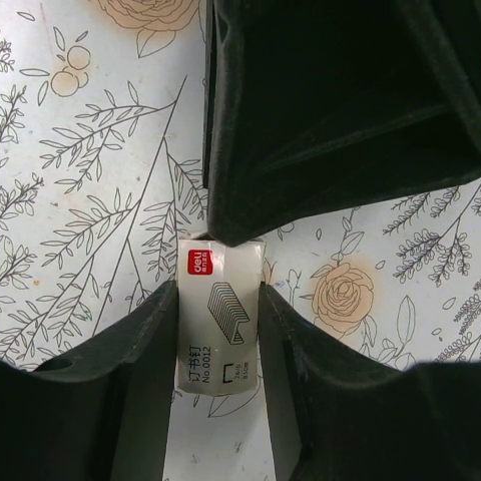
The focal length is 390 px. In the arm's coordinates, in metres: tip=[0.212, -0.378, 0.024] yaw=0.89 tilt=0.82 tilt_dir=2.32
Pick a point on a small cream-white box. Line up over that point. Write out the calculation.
Small cream-white box: pixel (220, 316)
Spot straight below the gripper: (219, 291)
Error right in the picture ≈ -0.001 m
Error up in the picture ≈ -0.006 m
Picture right, in the arm's axes = (cos(yaw), sin(yaw)) = (cos(0.89), sin(0.89)) = (0.629, 0.777)
Picture up, in the arm's axes = (-sin(yaw), cos(yaw)) = (-0.777, 0.629)
Move = error right × picture right + error up × picture up = -0.001 × (0.629, 0.777) + (-0.006) × (-0.777, 0.629) = (0.004, -0.005) m
New position = tip + move = (0.212, -0.378) + (0.004, -0.005) = (0.216, -0.383) m
Length of the move = √(0.004² + (-0.005)²) = 0.006 m
Lined up already (within 0.02 m)? 0.006 < 0.02, so yes
